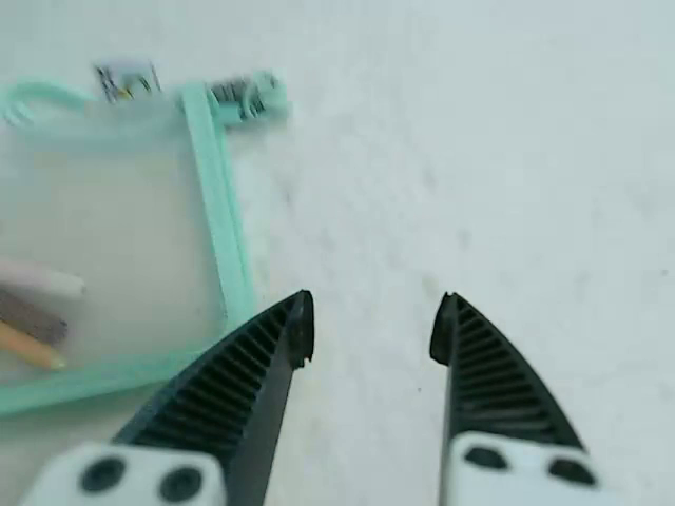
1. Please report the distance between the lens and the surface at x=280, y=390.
11.4 centimeters
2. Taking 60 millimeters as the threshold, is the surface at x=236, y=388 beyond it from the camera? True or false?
True
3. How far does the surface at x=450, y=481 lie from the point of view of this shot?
7.3 centimeters
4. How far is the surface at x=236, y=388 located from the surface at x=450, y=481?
4.8 centimeters
